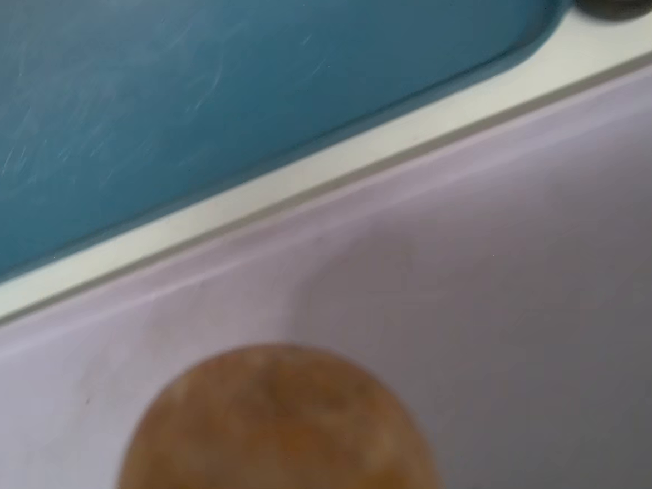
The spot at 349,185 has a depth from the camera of 15.3 centimeters.
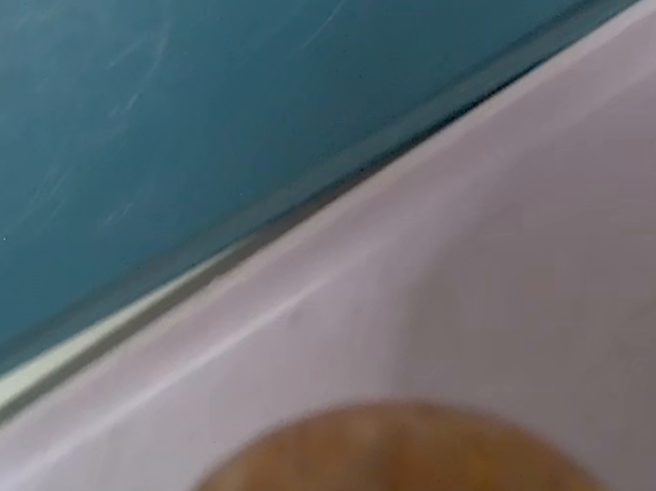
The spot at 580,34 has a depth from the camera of 12.5 centimeters.
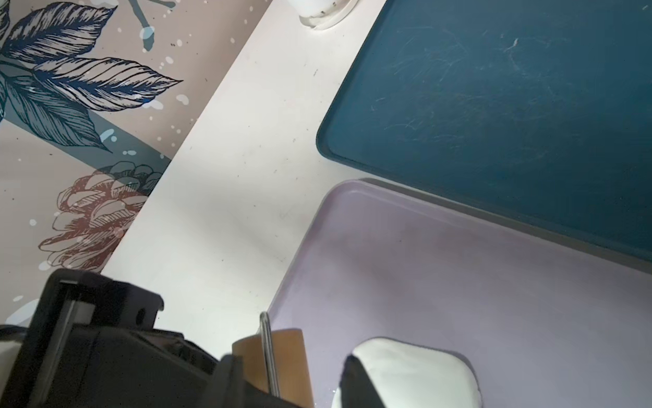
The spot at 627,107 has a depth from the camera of 29.0 centimeters.
